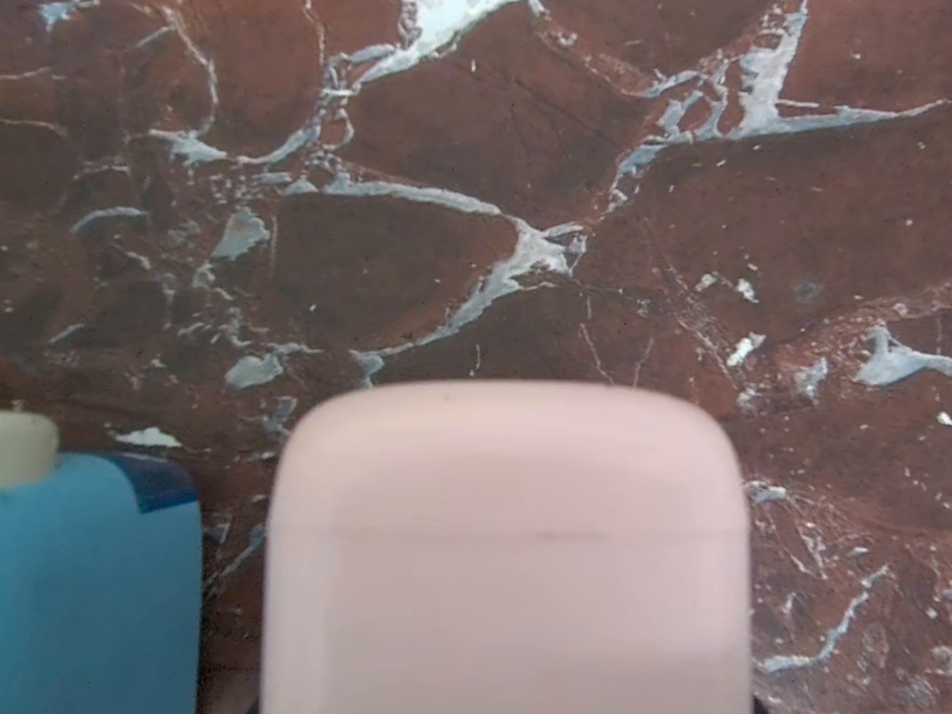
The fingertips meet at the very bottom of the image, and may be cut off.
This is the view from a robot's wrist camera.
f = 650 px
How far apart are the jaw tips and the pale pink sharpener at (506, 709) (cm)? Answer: 3.3 cm
